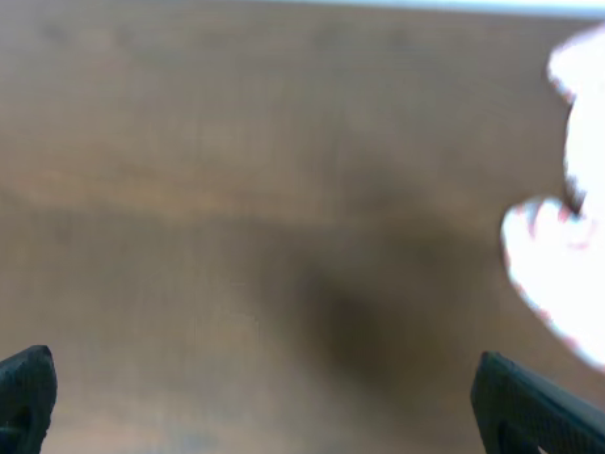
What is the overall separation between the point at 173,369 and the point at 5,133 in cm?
30.9

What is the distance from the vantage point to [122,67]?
1.543 ft

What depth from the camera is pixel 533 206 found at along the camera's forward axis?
0.380 metres

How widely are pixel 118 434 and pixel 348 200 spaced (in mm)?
267

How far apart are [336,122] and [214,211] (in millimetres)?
162

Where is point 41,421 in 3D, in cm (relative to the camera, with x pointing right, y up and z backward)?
(-5.7, -4.3, -8.7)

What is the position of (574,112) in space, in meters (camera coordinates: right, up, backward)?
(0.283, 0.120, -0.471)

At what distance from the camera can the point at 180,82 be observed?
0.464 metres

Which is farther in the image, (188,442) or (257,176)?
(257,176)

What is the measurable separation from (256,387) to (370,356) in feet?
0.294

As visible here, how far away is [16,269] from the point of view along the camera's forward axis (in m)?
0.340

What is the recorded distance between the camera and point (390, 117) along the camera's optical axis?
0.457 m

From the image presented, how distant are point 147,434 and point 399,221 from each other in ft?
0.880

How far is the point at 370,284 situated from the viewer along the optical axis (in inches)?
14.16

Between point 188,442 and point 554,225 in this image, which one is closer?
point 188,442

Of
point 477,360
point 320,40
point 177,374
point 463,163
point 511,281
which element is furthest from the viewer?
point 320,40

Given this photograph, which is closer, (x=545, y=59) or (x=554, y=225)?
(x=554, y=225)

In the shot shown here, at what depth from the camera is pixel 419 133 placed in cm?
44.9

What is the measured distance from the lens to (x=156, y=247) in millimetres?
361

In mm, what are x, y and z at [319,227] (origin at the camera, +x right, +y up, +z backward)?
(14, -1, -383)

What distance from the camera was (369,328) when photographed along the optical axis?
34.1 centimetres

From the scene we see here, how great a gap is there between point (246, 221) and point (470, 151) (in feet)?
0.776

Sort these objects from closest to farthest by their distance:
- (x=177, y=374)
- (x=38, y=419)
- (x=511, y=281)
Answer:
(x=38, y=419)
(x=177, y=374)
(x=511, y=281)
